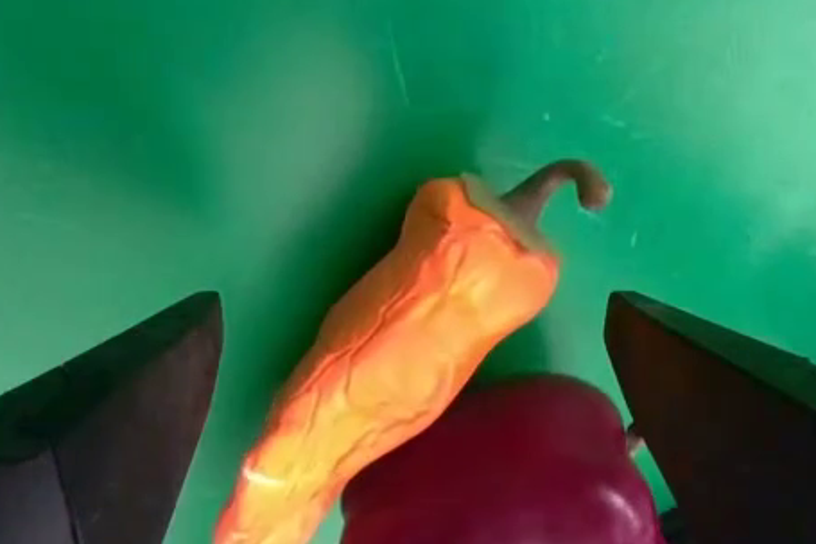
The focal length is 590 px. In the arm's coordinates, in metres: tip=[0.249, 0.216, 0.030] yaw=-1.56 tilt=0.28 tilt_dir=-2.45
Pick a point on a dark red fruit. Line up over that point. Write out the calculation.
Dark red fruit: at (494, 478)
Where the gripper would land: (412, 281)
Offset right in the picture ≈ 0.018 m
Offset up in the picture ≈ -0.049 m
Picture right, in the arm's axes = (cos(yaw), sin(yaw)) = (cos(-1.56), sin(-1.56)) = (0.011, -1.000)
Picture up, in the arm's axes = (-sin(yaw), cos(yaw)) = (1.000, 0.011)
Move = offset right * picture right + offset up * picture up = 0.018 * (0.011, -1.000) + (-0.049) * (1.000, 0.011) = (-0.049, -0.019) m
Goal = tip + move = (0.249, 0.216) + (-0.049, -0.019) = (0.200, 0.197) m
Distance to move = sqrt((-0.049)^2 + (-0.019)^2) = 0.053 m
Lined up before the move (within 0.02 m)? 0.053 >= 0.02, so no
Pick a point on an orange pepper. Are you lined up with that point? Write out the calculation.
Orange pepper: at (413, 336)
Where the gripper would land: (412, 281)
Offset right in the picture ≈ 0.000 m
Offset up in the picture ≈ -0.012 m
Picture right, in the arm's axes = (cos(yaw), sin(yaw)) = (cos(-1.56), sin(-1.56)) = (0.011, -1.000)
Picture up, in the arm's axes = (-sin(yaw), cos(yaw)) = (1.000, 0.011)
Move = offset right * picture right + offset up * picture up = 0.000 * (0.011, -1.000) + (-0.012) * (1.000, 0.011) = (-0.012, 0.000) m
Goal = tip + move = (0.249, 0.216) + (-0.012, 0.000) = (0.237, 0.216) m
Distance to move = sqrt((-0.012)^2 + 0.000^2) = 0.012 m
Lined up (within 0.02 m)? 0.012 < 0.02, so yes
